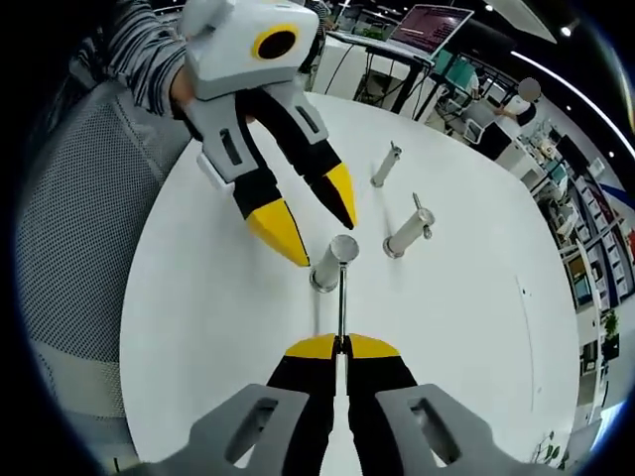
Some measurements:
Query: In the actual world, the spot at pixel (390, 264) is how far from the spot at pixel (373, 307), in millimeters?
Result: 53
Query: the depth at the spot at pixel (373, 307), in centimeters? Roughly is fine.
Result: 19
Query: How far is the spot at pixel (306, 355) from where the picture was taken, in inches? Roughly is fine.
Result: 3
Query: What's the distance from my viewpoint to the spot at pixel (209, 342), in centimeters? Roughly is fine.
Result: 14
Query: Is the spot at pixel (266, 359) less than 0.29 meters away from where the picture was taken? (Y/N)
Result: Y
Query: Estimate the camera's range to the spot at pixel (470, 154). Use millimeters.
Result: 493
